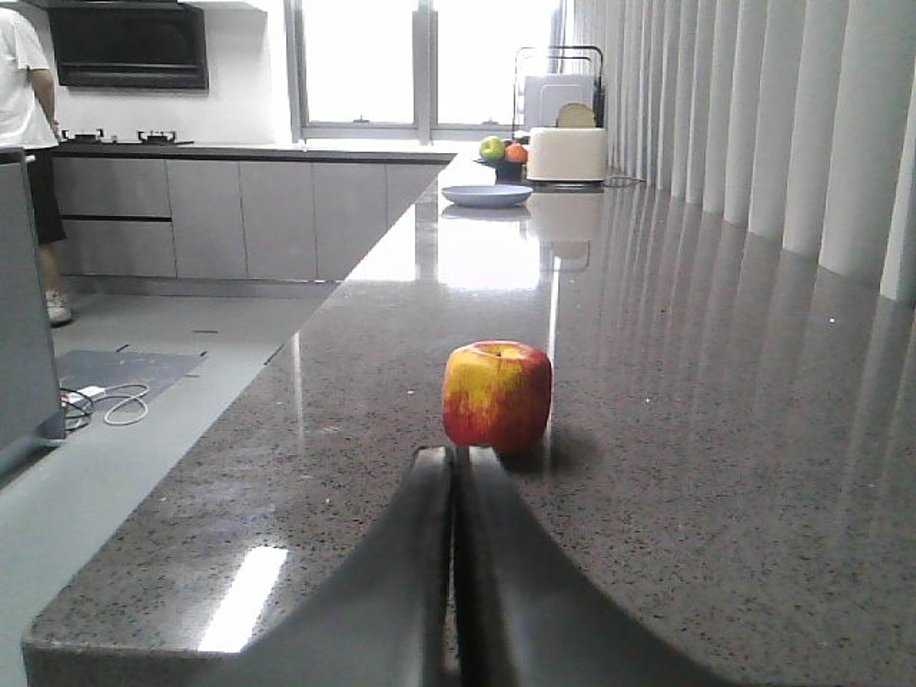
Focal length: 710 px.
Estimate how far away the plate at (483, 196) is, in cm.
167.4
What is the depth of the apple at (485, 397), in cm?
42.3
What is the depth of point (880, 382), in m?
0.566
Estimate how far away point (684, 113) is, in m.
1.813
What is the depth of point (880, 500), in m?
0.391
